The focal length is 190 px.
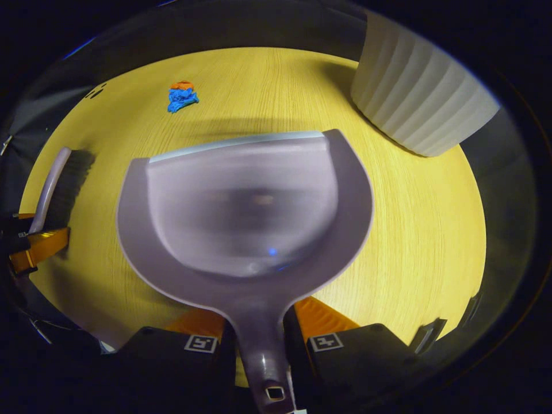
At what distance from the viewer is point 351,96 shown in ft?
0.633

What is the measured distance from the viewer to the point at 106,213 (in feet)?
0.447

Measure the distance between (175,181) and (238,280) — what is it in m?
0.110

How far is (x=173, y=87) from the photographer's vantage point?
0.596ft

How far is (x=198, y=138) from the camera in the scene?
0.169 meters

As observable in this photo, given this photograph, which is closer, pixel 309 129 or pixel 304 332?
pixel 304 332

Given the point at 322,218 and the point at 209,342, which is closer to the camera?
the point at 209,342

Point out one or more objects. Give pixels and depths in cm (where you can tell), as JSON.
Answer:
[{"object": "white ribbed garbage bin", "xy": [424, 103]}, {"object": "broom", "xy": [53, 183]}, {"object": "lilac dustpan", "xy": [243, 207], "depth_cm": 14.4}]

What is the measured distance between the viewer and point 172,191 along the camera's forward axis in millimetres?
143

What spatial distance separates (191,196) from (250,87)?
0.626ft

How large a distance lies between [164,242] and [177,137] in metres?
0.129

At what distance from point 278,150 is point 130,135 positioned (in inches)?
7.91

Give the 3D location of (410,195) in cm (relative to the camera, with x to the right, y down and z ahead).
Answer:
(14.2, -1.4, 15.6)

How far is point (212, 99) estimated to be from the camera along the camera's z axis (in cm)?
19.3

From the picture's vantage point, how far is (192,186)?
145mm

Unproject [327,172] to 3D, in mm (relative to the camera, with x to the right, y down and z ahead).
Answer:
(45, -34, 153)

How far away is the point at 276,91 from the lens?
0.200 meters

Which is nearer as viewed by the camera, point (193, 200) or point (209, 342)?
point (209, 342)
